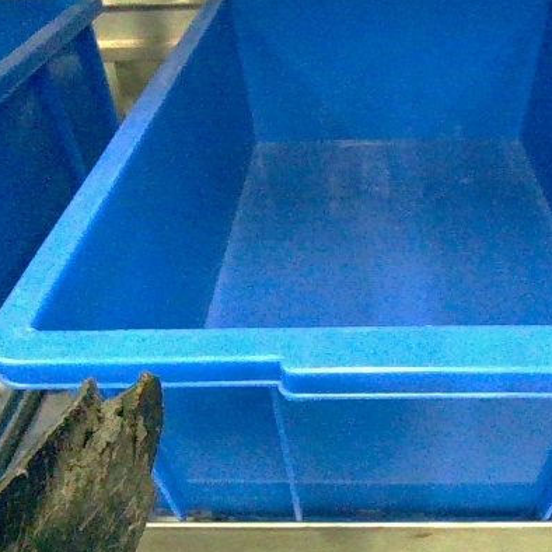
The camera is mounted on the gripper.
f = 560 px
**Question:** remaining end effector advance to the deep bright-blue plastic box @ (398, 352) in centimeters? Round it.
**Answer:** Something like 8 cm.

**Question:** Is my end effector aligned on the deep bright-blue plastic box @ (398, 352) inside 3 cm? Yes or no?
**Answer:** no

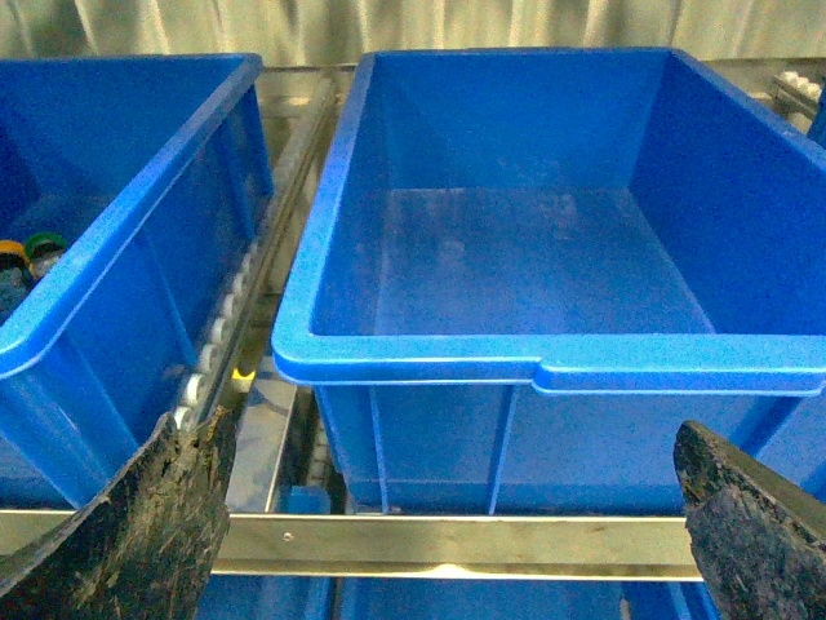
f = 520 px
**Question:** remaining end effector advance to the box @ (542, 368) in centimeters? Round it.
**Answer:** Something like 10 cm.

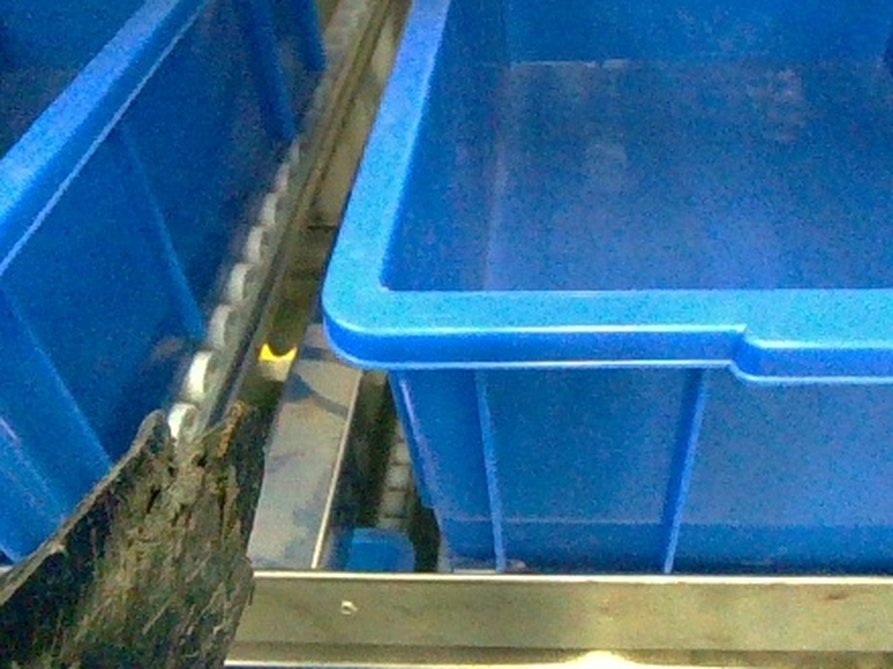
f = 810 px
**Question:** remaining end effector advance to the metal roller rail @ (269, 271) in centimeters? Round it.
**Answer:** Something like 35 cm.

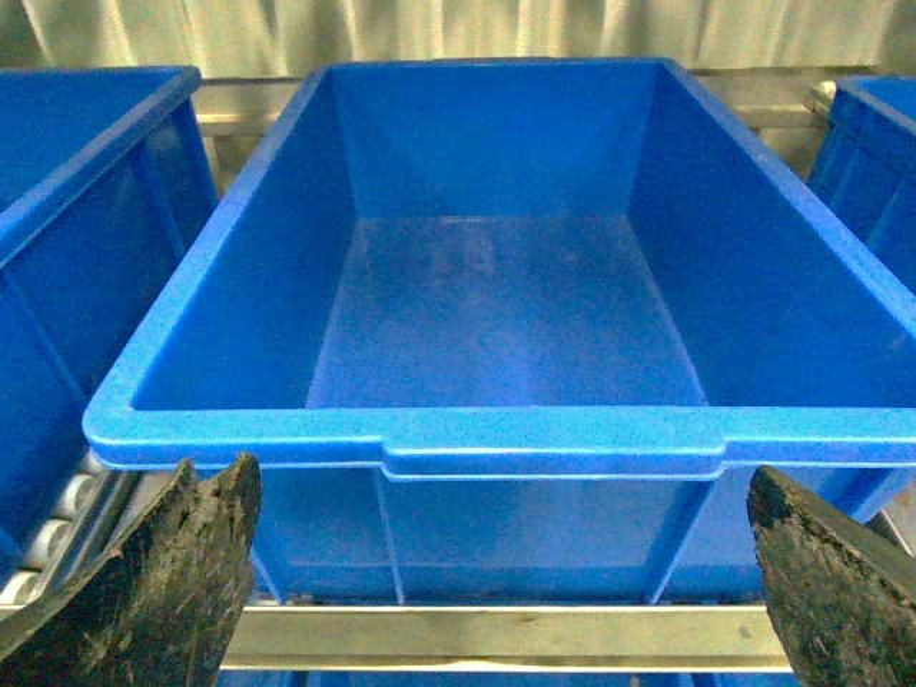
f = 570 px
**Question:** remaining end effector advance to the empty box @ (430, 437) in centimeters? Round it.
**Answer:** Something like 8 cm.

